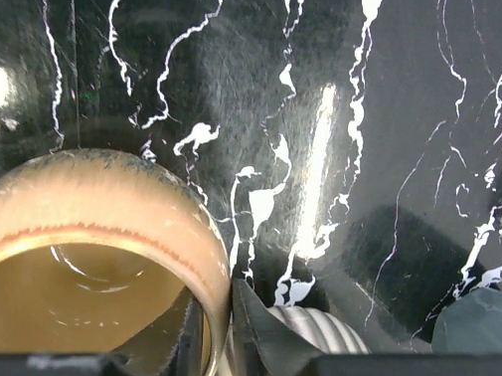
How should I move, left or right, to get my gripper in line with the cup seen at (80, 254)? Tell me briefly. From what I can see, left.
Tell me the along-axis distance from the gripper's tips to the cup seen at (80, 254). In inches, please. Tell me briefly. The cup seen at (80, 254) is 1.2 inches ahead.
